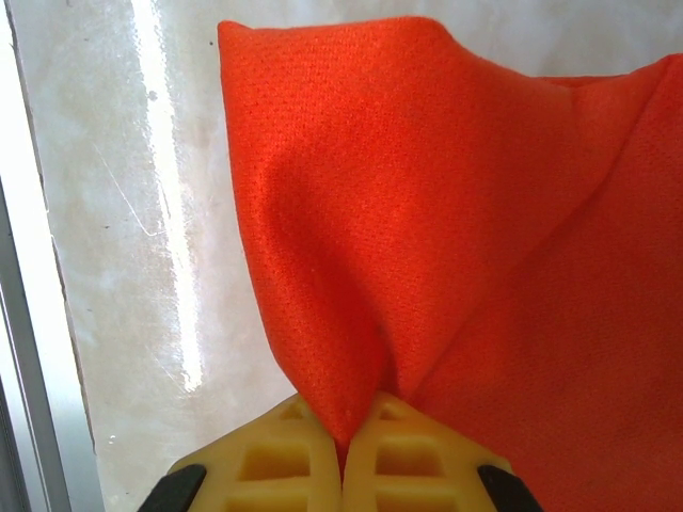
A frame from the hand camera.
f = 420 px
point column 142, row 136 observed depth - 12.8 cm
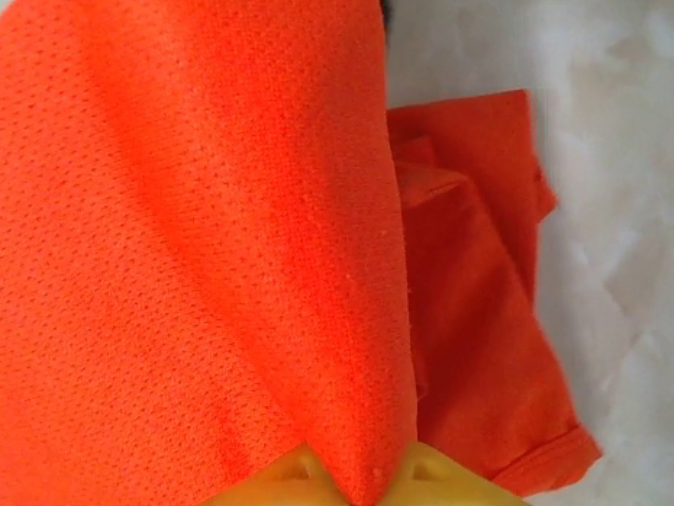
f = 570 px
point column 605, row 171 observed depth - 23.0 cm
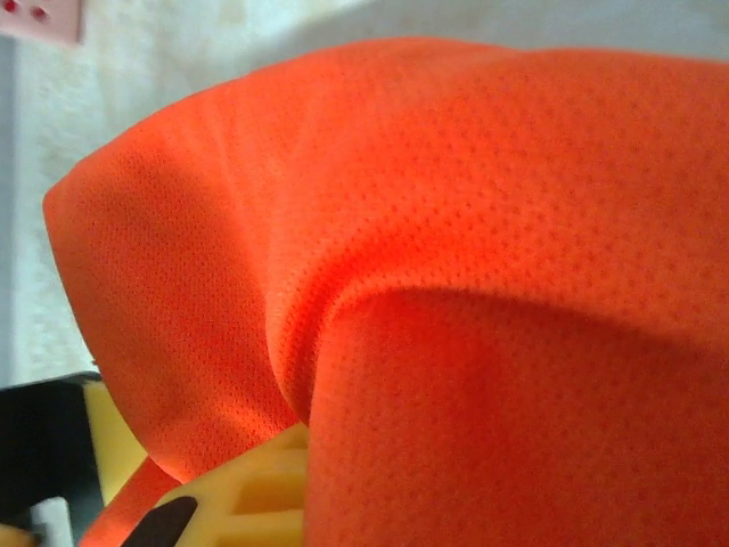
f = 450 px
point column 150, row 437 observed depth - 11.9 cm
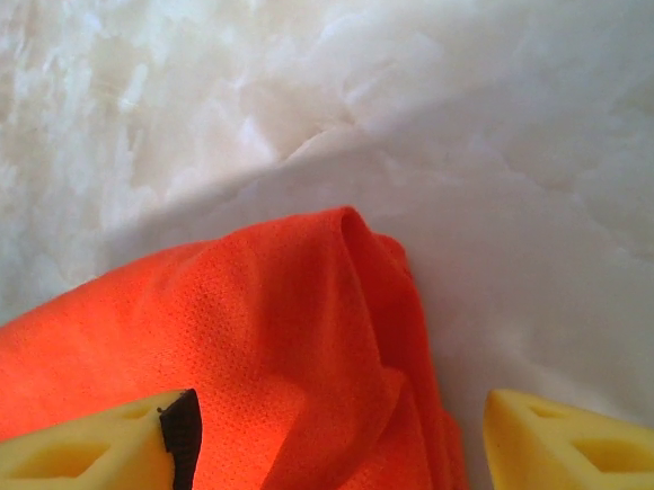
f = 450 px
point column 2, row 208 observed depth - 28.8 cm
